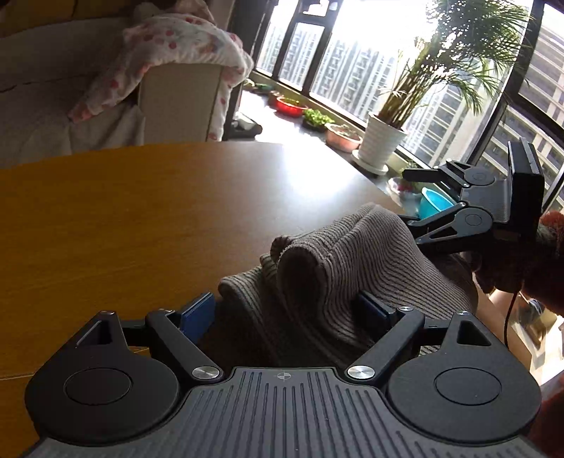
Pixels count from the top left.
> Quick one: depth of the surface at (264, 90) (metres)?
2.9 meters.
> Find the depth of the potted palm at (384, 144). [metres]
1.8 meters.
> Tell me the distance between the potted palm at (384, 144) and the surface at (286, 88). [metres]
1.7 meters.
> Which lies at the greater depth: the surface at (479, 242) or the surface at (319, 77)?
The surface at (319, 77).
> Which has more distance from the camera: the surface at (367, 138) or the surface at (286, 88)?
The surface at (286, 88).
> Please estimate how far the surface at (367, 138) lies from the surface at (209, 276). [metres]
1.9 meters.
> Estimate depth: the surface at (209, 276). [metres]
0.2 meters.
